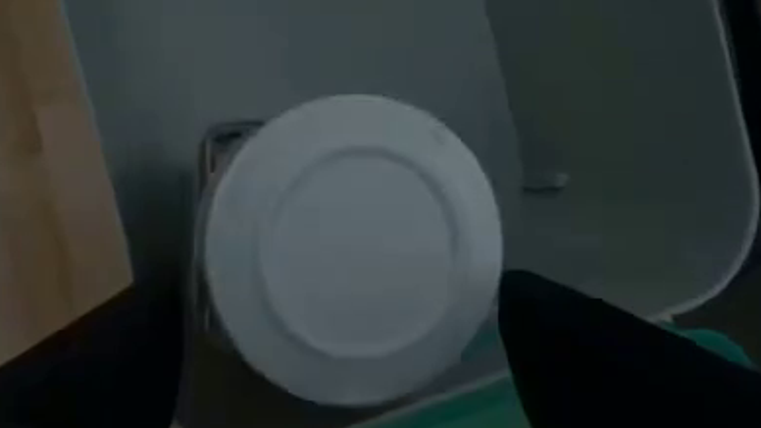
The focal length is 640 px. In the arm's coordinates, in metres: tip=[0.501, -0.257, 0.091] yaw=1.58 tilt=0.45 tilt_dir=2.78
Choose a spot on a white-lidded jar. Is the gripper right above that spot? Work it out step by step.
White-lidded jar: at (352, 252)
Where the gripper would land: (355, 292)
Gap right in the picture ≈ -0.005 m
Gap up in the picture ≈ 0.008 m
Picture right, in the arm's axes = (cos(yaw), sin(yaw)) = (cos(1.58), sin(1.58)) = (-0.009, 1.000)
Picture up, in the arm's axes = (-sin(yaw), cos(yaw)) = (-1.000, -0.009)
Move = gap right * picture right + gap up * picture up = -0.005 * (-0.009, 1.000) + 0.008 * (-1.000, -0.009) = (-0.008, -0.005) m
New position = tip + move = (0.501, -0.257) + (-0.008, -0.005) = (0.493, -0.262) m
Distance to move = sqrt((-0.008)^2 + (-0.005)^2) = 0.009 m
Lined up (within 0.02 m)? 0.009 < 0.02, so yes
